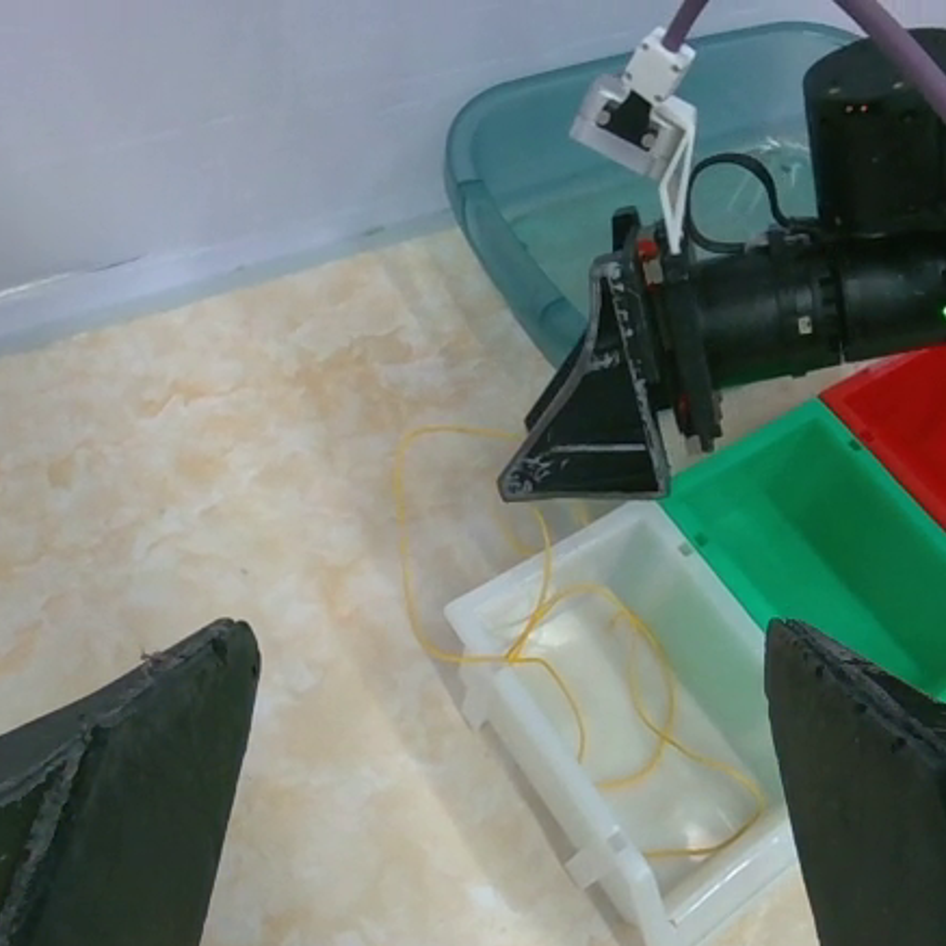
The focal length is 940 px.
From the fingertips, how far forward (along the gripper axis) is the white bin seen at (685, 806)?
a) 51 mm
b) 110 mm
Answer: b)
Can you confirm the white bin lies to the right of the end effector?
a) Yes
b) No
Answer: a)
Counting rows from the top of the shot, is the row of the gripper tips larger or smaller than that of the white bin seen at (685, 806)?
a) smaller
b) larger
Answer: a)
